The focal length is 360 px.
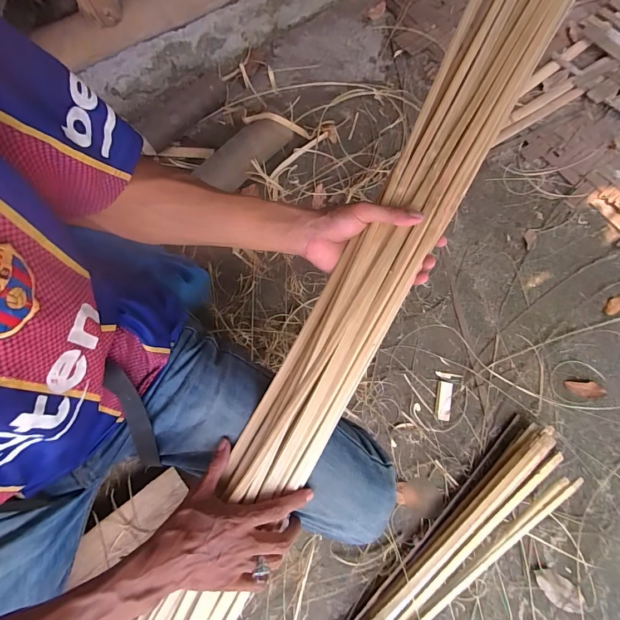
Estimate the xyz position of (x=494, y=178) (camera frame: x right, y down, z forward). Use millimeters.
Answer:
(418, -299, 825)

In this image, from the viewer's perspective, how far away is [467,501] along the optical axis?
67.1cm

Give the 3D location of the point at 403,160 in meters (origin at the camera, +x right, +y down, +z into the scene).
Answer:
(0.108, -0.172, 0.418)

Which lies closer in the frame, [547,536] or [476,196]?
[547,536]

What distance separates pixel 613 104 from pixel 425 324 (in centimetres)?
69.0

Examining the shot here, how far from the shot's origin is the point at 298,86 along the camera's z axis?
875mm

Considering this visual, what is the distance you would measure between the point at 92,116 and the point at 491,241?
0.768 m

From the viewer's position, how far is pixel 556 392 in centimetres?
72.5

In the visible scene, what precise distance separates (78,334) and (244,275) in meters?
0.505

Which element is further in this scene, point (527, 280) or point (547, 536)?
point (527, 280)

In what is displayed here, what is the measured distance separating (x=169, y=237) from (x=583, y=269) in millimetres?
833

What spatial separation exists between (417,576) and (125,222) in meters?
0.709

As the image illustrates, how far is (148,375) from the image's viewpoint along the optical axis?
17.06 inches

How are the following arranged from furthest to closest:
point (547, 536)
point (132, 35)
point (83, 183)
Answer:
point (132, 35) > point (547, 536) > point (83, 183)

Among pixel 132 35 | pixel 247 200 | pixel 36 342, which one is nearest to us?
pixel 36 342

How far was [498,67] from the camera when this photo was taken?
419mm

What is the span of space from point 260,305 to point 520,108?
2.465ft

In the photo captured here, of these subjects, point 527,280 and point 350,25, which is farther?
point 350,25

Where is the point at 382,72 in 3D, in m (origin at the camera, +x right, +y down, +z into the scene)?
(0.177, -0.579, 0.887)

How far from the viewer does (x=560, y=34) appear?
0.888m

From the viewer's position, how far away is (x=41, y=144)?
236mm

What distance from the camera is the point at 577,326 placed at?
0.752 meters

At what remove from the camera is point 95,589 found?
333 mm
